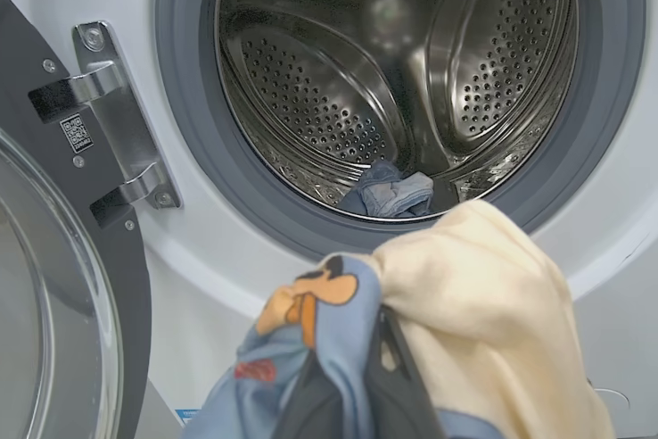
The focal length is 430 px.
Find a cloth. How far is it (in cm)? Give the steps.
Pixel: (386, 197)
Opposite edges: (354, 184), (431, 197)
Apparent size = √((431 − 354)² + (197 − 184)²) = 78 px
Real size ≈ 8.9 cm
Distance = focal length × real size / apparent size = 430 × 8.9 / 78 = 49.1 cm
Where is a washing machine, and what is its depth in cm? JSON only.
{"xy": [109, 99], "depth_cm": 27.5}
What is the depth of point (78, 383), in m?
0.23
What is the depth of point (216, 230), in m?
0.36
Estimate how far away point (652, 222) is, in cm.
33.1
